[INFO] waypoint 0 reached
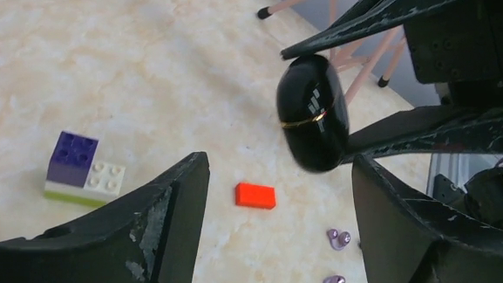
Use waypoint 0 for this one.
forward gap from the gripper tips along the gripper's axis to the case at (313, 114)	10 mm.
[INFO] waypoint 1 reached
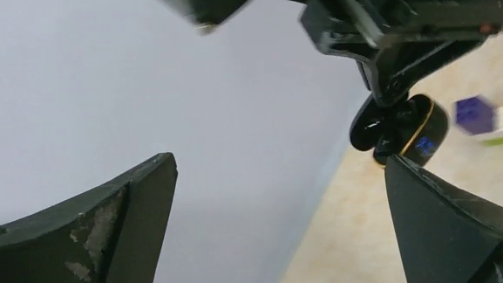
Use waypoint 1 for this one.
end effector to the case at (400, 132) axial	60 mm.
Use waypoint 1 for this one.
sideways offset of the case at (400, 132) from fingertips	76 mm right.
